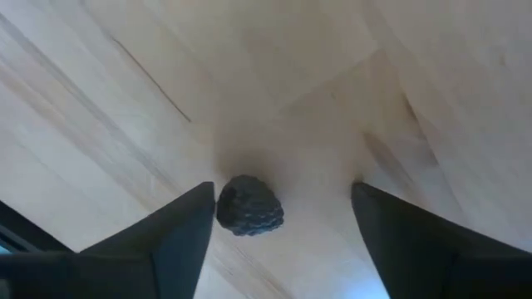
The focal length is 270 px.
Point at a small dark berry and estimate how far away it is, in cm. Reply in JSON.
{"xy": [250, 206], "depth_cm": 9.6}
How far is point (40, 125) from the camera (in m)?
0.107
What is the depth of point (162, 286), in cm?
6.5
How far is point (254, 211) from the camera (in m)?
0.096
